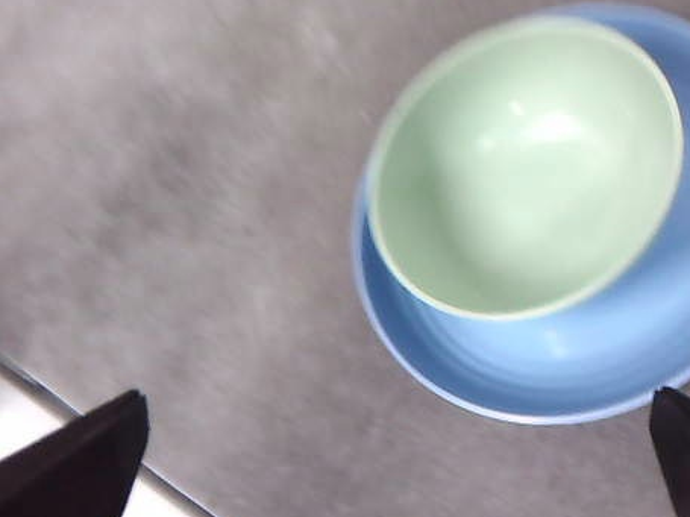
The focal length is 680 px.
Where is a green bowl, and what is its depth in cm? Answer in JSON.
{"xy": [526, 161], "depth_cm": 34.6}
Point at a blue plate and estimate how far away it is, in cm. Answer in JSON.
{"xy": [590, 361], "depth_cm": 30.3}
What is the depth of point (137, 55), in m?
0.55
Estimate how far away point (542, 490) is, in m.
0.30
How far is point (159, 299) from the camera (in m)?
0.45
